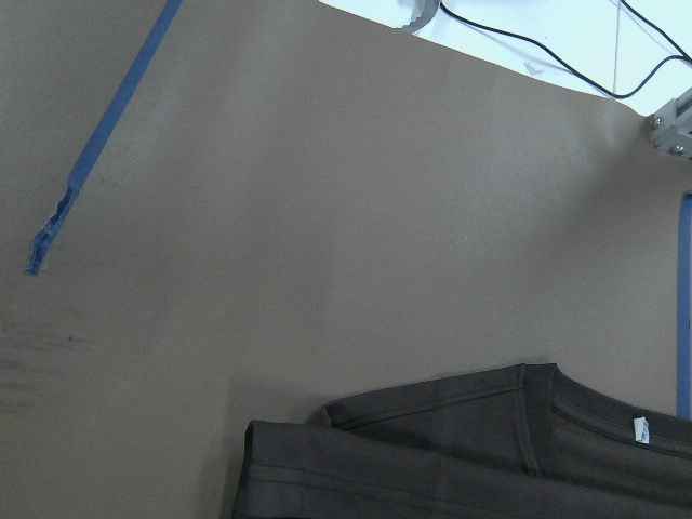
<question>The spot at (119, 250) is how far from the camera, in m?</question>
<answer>about 0.287 metres</answer>
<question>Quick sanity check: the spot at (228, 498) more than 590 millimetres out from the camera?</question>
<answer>no</answer>
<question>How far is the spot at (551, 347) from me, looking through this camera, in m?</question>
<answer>about 0.315 metres</answer>
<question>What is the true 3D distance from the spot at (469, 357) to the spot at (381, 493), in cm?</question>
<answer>about 9.4 centimetres</answer>
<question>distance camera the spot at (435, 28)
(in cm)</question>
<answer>about 52.9 centimetres</answer>
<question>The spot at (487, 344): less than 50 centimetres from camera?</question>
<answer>yes</answer>
